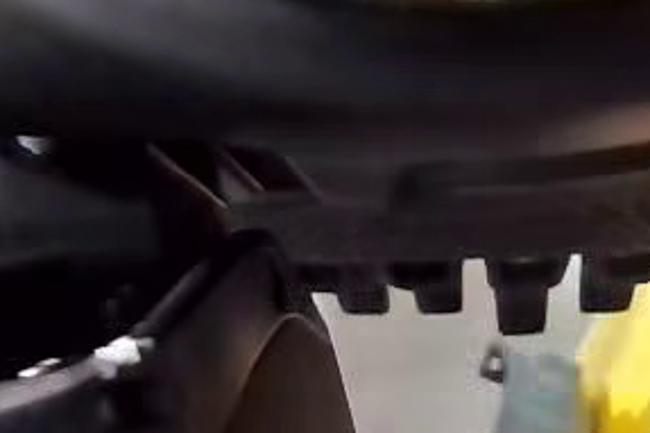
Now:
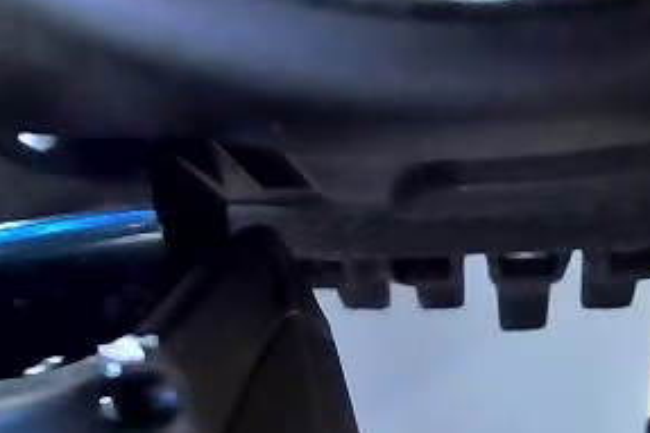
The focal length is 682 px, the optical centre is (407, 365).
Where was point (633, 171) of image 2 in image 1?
on the gripper
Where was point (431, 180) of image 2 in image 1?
on the gripper
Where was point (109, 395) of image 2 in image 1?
on the gripper
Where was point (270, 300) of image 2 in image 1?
on the gripper
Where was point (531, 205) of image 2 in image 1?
on the gripper
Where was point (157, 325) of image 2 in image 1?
on the gripper
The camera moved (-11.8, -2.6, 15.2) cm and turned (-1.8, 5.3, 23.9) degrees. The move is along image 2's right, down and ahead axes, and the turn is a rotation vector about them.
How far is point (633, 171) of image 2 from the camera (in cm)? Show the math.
Match in image 1: it moves with the camera, so can't triangulate
Estimated depth ≈ 6.4 cm
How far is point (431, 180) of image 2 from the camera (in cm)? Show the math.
Match in image 1: it moves with the camera, so can't triangulate
Estimated depth ≈ 6.6 cm
